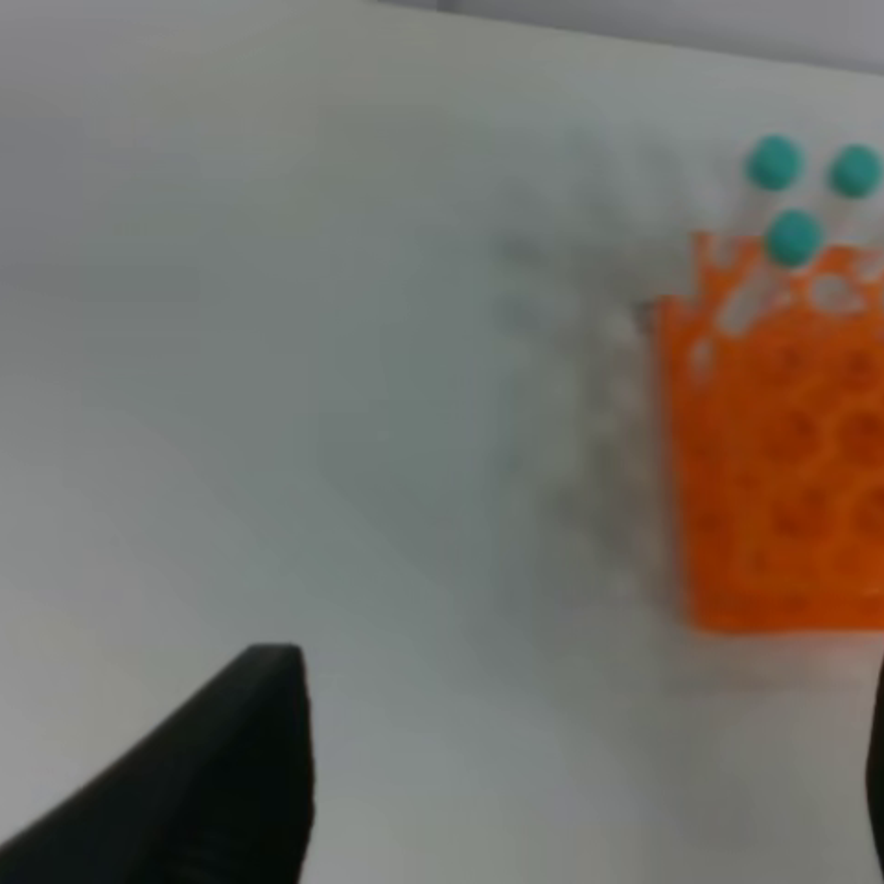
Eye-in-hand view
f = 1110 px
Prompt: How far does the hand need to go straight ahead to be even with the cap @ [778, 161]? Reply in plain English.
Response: About 35.6 cm, forward only.

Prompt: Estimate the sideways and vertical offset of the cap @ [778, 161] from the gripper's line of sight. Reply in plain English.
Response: 8.4 cm to the right and 0.6 cm up, roughly.

